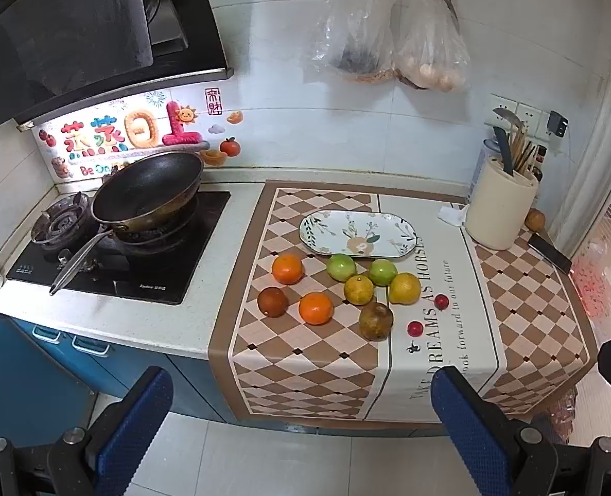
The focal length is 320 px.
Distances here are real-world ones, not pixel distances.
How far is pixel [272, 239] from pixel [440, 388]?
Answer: 663 millimeters
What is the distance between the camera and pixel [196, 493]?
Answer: 884 millimeters
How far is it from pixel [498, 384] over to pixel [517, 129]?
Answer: 581 millimeters
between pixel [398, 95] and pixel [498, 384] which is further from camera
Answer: pixel [398, 95]
